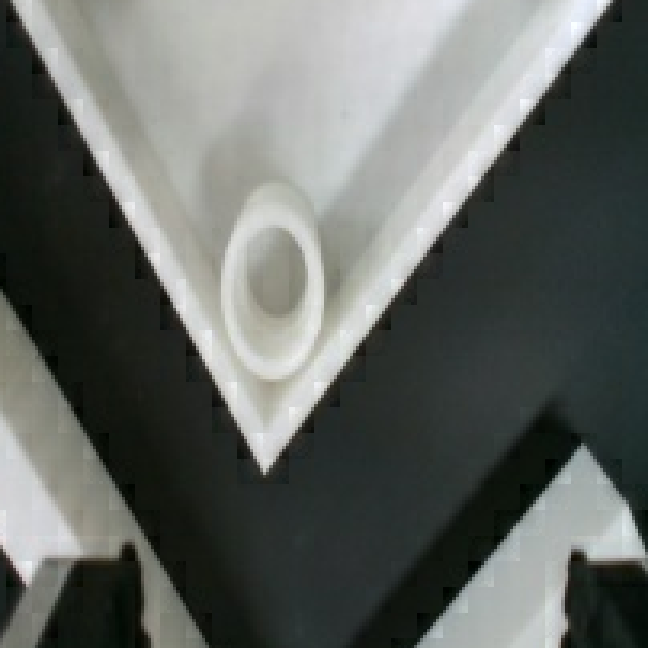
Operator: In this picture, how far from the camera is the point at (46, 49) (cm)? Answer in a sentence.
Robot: The camera is separated from the point at (46, 49) by 14.6 cm.
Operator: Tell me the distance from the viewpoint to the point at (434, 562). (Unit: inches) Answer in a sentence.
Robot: The camera sees the point at (434, 562) at a depth of 8.2 in.
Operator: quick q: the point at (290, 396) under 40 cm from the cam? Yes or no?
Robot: Yes
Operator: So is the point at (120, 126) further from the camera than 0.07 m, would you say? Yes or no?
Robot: Yes
